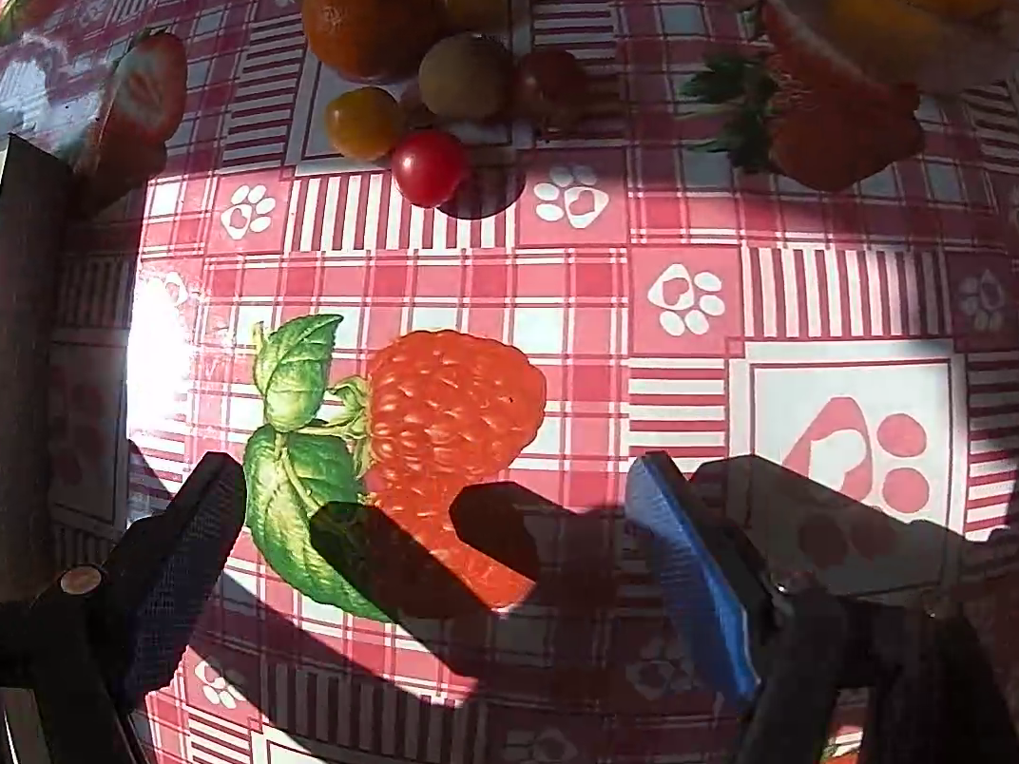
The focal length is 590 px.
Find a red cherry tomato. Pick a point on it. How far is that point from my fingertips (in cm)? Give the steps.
Where the fingertips would meet: pixel (438, 468), depth ~ 12.9 cm
Red cherry tomato: pixel (429, 165), depth ~ 14.6 cm
Ahead = object depth - fingertip depth = 14.6 - 12.9 = 1.7 cm
Right of the fingertips ~ -0.2 cm
Down from the fingertips ~ -7.2 cm
Distance = sqrt(ahead**2 + right**2 + down**2) = sqrt(1.7**2 + (-0.2)**2 + (-7.2)**2) = 7.4 cm
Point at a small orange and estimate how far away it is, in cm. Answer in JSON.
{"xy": [371, 20], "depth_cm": 14.9}
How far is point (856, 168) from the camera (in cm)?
13.1
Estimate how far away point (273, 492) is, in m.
0.155
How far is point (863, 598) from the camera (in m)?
0.108
